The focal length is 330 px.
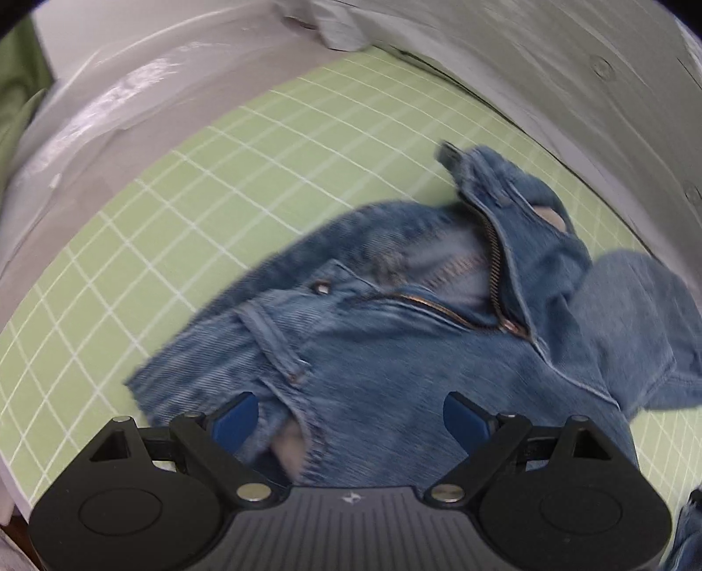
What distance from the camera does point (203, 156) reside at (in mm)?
249

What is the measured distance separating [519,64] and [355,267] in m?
0.350

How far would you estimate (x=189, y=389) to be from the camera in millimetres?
146

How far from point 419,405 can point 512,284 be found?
0.091 meters

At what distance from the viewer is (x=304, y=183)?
0.249 m

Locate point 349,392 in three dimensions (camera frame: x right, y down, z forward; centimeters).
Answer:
(0.0, 3.6, 16.3)

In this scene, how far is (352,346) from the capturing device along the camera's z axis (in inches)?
6.74

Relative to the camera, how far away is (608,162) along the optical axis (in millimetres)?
280

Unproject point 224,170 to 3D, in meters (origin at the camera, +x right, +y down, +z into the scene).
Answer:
(-0.107, -0.128, 0.246)

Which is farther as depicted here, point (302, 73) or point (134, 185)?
point (302, 73)

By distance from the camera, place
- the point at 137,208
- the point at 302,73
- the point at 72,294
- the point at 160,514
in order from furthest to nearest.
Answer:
1. the point at 302,73
2. the point at 137,208
3. the point at 72,294
4. the point at 160,514

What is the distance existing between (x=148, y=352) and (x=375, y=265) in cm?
15.9

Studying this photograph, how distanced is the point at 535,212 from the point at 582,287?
6.8 centimetres

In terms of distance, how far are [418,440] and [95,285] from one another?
0.250 metres

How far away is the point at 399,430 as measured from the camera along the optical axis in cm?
15.8

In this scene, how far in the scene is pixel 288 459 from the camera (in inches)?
6.10

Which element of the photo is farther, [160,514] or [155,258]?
[155,258]

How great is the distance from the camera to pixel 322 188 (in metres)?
0.250

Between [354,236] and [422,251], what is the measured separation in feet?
0.147

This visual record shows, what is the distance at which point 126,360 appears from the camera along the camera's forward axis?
18.3cm

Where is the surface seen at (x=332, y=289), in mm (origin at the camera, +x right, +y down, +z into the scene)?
(-10, -17, 183)

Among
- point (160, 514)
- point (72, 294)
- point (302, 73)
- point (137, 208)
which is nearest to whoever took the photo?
point (160, 514)

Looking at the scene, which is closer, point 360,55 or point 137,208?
point 137,208
